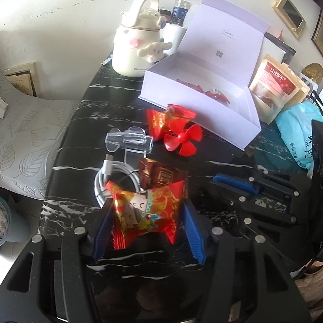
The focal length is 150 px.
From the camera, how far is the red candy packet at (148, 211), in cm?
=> 9.9
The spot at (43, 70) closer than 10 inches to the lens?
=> no
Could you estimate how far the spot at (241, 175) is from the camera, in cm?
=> 23.0
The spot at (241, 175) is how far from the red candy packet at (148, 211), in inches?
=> 7.6
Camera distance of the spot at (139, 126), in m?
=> 0.227
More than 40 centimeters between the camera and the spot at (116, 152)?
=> no
